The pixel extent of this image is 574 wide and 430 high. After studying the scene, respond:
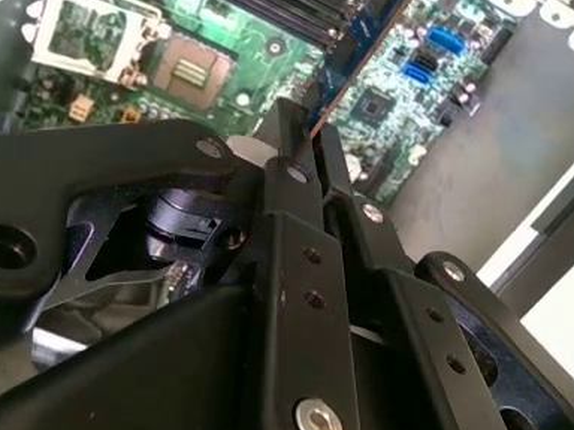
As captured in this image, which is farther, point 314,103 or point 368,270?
point 314,103

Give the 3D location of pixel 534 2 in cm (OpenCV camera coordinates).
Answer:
(8.2, -7.1, 19.2)

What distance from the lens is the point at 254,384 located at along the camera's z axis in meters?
0.069

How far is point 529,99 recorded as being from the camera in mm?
306

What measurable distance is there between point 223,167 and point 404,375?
0.159ft

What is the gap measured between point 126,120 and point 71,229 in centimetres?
29.0

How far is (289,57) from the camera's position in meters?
0.349

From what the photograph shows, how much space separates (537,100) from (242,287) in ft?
0.847

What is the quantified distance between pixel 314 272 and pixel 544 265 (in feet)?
0.586

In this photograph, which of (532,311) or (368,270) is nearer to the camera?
(368,270)

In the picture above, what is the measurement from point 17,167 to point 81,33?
291 mm

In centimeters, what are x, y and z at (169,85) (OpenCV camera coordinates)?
(-7.2, -8.0, 35.7)

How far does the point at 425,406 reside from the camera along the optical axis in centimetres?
7.7

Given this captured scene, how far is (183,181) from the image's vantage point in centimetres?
10.2

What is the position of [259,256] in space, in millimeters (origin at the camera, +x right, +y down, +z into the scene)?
(-4, 6, 93)

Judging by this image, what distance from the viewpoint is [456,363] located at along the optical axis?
0.085 m

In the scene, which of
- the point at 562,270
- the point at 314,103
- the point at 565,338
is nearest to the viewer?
the point at 314,103

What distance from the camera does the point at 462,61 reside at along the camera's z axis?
0.349 metres

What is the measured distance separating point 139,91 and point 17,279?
0.313 m

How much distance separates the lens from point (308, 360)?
0.073m

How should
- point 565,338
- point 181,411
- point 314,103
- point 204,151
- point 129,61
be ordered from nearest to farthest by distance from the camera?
point 181,411 < point 204,151 < point 314,103 < point 129,61 < point 565,338

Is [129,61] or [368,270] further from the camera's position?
[129,61]

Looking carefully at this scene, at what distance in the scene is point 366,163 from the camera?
390 mm
